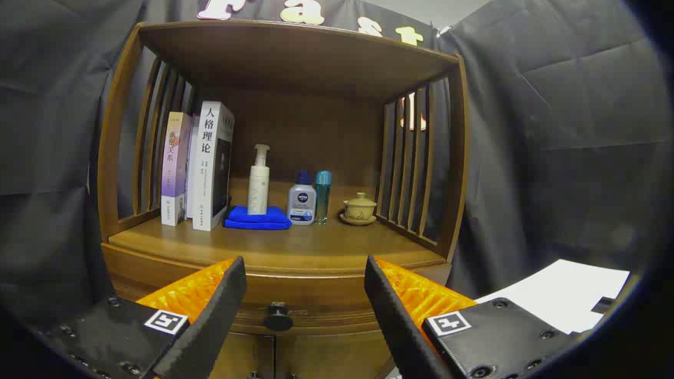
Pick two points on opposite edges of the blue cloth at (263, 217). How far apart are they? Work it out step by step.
Physical size ≈ 12.3 cm
Edges: (227, 217), (289, 218)
Size in the image = √((289 - 227)² + (218 - 217)²) = 62 px
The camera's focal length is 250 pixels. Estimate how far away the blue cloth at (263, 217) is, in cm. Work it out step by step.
Distance from the camera = focal length · physical size / size in the image = 250 · 12.3 / 62 = 49.6 cm
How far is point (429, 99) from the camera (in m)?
0.450
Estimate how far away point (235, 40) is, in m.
0.365
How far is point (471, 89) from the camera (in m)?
1.217
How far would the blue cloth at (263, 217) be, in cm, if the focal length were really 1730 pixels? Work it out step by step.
Distance from the camera = focal length · physical size / size in the image = 1730 · 12.3 / 62 = 343.2 cm
